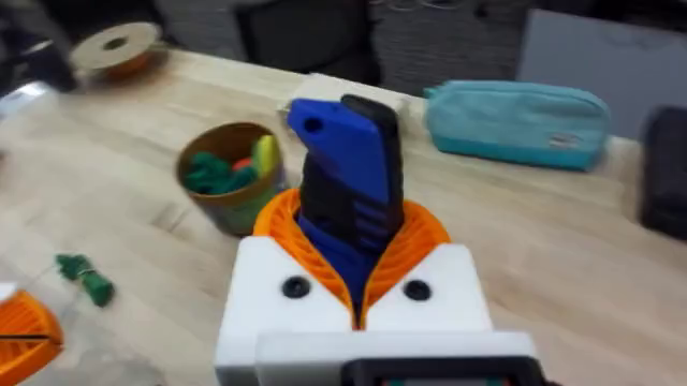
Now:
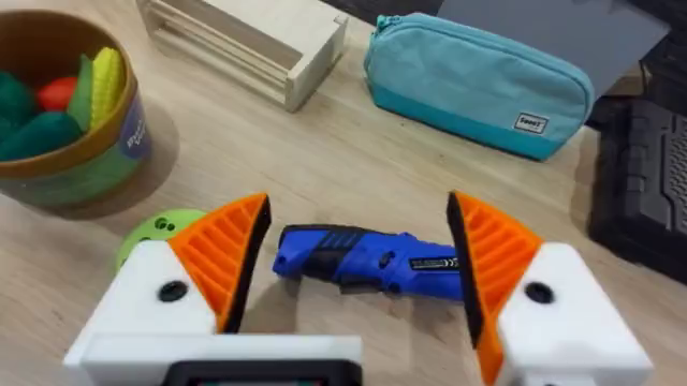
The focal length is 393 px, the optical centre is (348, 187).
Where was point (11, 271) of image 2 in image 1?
[217, 271]
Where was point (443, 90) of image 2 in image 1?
[484, 129]
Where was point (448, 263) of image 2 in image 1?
hidden
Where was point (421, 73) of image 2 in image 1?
[465, 120]
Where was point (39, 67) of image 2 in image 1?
[231, 155]
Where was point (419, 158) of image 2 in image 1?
[475, 181]
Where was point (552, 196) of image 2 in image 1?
[597, 195]
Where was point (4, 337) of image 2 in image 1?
[216, 306]
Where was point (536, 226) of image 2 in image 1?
[583, 219]
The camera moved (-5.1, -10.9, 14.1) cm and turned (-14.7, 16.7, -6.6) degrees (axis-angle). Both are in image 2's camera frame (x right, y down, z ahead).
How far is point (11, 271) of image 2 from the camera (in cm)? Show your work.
Match in image 1: (217, 271)
Lens distortion: small
With the camera's turn undone = (217, 271) rotated by (14.7, -16.7, 6.6) degrees = (71, 148)
Disparity in y = 148 - 271 = -123 px
Pixels from centre = 148 - 187 = -39 px
Depth = (focal length * move down - pixels from centre * move ahead) / disparity = (393 * (-10.9) - (-39) * 14.1) / (-123) = (-4283.7 - (-549.9)) / (-123) = -3733.8 / (-123) = 30.4 cm
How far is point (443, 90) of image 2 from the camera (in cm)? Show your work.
Match in image 1: (484, 129)
Lens distortion: small
With the camera's turn undone = (484, 129) rotated by (14.7, -16.7, 6.6) degrees = (381, 36)
Disparity in x = 381 - 443 = -62 px
Pixels from centre = 381 - 348 = 33 px
Depth = (focal length * move right - pixels from centre * move ahead) / disparity = (393 * (-5.1) - 33 * 14.1) / (-62) = (-2004.3 - 465.3) / (-62) = -2469.6 / (-62) = 39.8 cm
